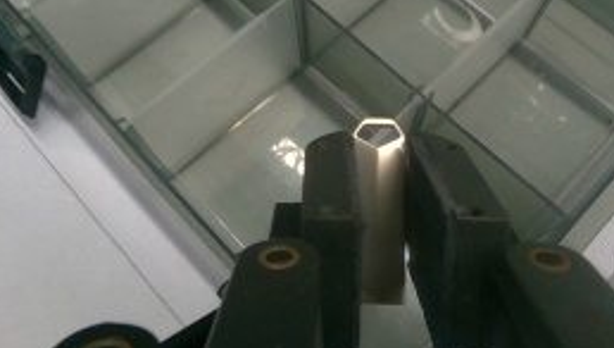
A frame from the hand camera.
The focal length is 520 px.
Query: How much extra depth does the spot at pixel 562,20 have over the little hex metal sleeve at 377,189? Tell me briefly.
Result: The spot at pixel 562,20 sits 0.095 meters further back.
Query: I need the actual distance from the spot at pixel 120,213 to the little hex metal sleeve at 377,189, not the on-screen one. Tell me briefly.
Result: Straight line: 0.110 meters.
Query: How far are the spot at pixel 348,17 and the spot at pixel 96,17 from each other? Tell me briefly.
Result: They're about 0.084 meters apart.
Query: Where along the depth axis is the spot at pixel 163,225, counting from the camera? Tell me briefly.
Result: About 0.170 meters from the camera.
Query: Estimate depth: the spot at pixel 303,41. Tell me briefly.
Result: The camera is 0.169 meters from the spot at pixel 303,41.
Query: 0.3 meters: is the spot at pixel 127,91 farther than that from the camera?
Result: No
Query: Taking 0.28 meters as the threshold, is the spot at pixel 120,213 beyond it from the camera?
Result: No
